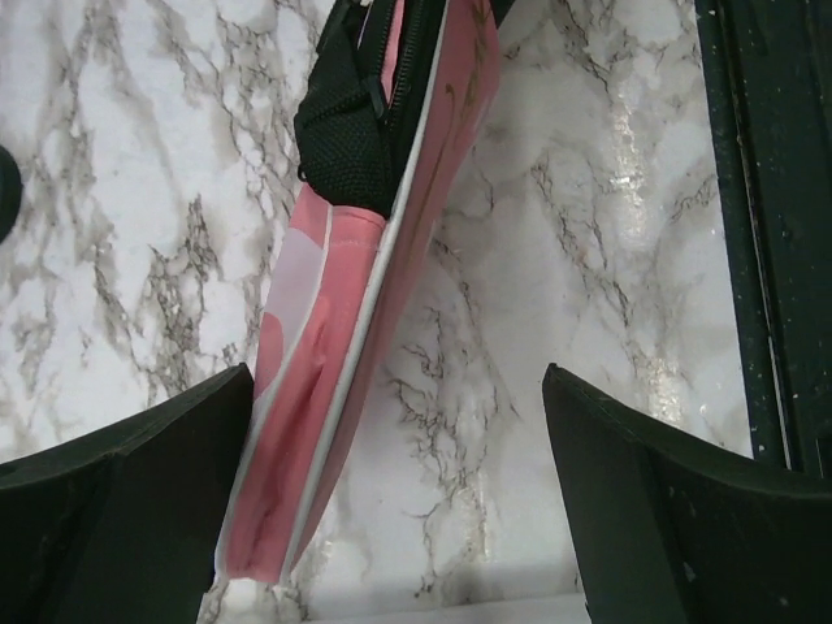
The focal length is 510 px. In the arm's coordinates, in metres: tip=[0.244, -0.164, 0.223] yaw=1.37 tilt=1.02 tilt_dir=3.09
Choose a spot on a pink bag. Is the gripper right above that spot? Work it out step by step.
Pink bag: pixel (382, 146)
Where the gripper would land: (480, 383)
Gap right in the picture: about 0.003 m
Gap up in the picture: about 0.062 m
Picture right, in the arm's axes = (cos(yaw), sin(yaw)) = (cos(1.37), sin(1.37)) = (0.199, 0.980)
Picture up, in the arm's axes = (-sin(yaw), cos(yaw)) = (-0.980, 0.199)
Move = gap right * picture right + gap up * picture up = 0.003 * (0.199, 0.980) + 0.062 * (-0.980, 0.199) = (-0.060, 0.015) m
Target = tip + move = (0.244, -0.164) + (-0.060, 0.015) = (0.184, -0.149) m
Distance to move = sqrt((-0.060)^2 + 0.015^2) = 0.062 m
Lined up (within 0.02 m)? 0.062 >= 0.02, so no
